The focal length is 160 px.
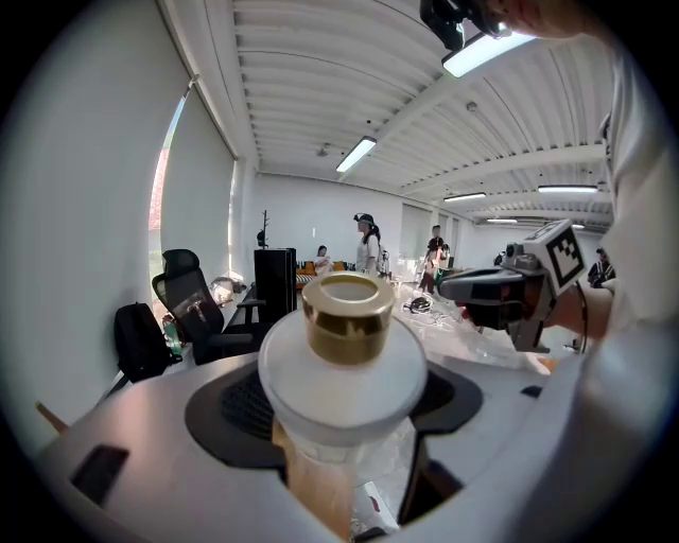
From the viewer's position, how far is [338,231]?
422.7 centimetres

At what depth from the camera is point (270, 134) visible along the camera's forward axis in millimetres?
2104

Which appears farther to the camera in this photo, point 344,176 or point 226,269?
point 344,176

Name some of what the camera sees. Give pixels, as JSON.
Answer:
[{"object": "container", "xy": [345, 323]}]

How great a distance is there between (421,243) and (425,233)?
0.406 m

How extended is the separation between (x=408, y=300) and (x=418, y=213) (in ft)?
10.868

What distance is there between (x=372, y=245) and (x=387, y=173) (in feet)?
9.014

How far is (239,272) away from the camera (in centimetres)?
266.6

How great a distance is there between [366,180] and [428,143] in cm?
216.1

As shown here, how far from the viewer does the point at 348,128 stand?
6.622 ft

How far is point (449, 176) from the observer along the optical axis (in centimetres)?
294.7

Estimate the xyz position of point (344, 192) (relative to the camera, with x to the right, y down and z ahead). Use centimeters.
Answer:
(10.9, -216.7, 405.9)

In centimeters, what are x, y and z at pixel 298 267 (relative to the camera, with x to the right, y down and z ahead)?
(-105.9, -12.1, 400.5)

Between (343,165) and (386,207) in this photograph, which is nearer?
(343,165)

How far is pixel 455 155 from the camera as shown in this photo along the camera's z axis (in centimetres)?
221.1

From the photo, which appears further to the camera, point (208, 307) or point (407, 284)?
point (407, 284)

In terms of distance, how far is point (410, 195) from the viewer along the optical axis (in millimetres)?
4711

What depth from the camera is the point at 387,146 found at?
2.448 m
